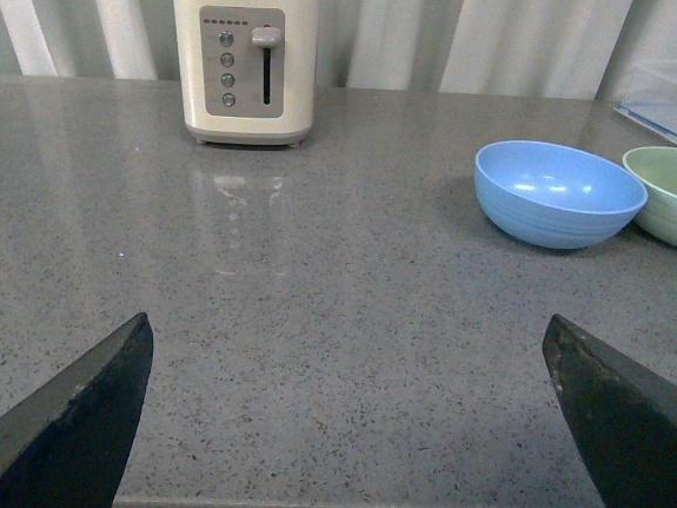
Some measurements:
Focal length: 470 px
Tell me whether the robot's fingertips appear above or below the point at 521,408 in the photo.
The robot's fingertips appear above the point at 521,408 in the photo.
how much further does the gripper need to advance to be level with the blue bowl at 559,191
The blue bowl at 559,191: 321mm.
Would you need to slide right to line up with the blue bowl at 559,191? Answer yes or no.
Yes
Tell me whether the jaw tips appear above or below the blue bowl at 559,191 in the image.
The jaw tips appear below the blue bowl at 559,191 in the image.
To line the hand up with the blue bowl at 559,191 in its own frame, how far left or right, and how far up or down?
It's 236mm to the right and 117mm down in the gripper's frame.
